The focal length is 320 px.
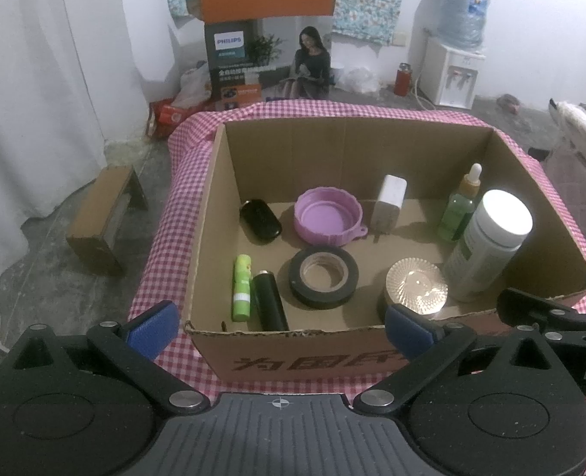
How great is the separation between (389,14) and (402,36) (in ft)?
0.50

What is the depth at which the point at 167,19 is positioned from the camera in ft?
4.13

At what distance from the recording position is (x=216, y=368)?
0.667 feet

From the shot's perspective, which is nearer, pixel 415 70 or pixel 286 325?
pixel 286 325

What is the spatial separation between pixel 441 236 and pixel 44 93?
121.0 cm

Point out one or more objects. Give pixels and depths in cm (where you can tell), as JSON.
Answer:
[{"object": "green dropper bottle", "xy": [460, 206], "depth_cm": 29.3}, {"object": "water dispenser", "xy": [456, 62]}, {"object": "wooden stool", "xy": [104, 222], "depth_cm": 72.1}, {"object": "green tube", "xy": [241, 286], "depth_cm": 27.8}, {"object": "open cardboard box", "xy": [212, 213]}, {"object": "purple lid", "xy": [326, 222], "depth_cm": 33.4}]

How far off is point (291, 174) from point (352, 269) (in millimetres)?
123

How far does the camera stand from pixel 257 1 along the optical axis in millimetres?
793

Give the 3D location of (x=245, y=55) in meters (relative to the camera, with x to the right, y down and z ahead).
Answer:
(-0.154, -0.601, 0.939)

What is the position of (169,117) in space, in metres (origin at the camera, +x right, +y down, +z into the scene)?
(-0.489, -0.480, 1.165)

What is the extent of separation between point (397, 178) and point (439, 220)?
0.253 ft

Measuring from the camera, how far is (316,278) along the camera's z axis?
0.966 feet

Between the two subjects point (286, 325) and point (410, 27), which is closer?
point (286, 325)

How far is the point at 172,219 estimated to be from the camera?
34.0 cm

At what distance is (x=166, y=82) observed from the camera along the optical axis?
53.03 inches

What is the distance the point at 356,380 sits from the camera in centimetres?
23.5

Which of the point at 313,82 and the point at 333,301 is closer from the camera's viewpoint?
the point at 333,301

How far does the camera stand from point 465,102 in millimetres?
1483
